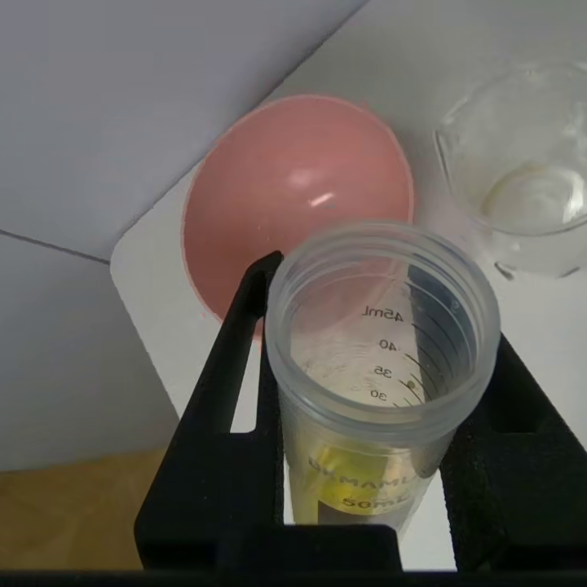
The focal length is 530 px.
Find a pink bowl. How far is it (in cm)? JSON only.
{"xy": [304, 172], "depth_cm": 35.9}
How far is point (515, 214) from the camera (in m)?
0.322
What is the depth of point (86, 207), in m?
0.402
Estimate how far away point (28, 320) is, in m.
0.470
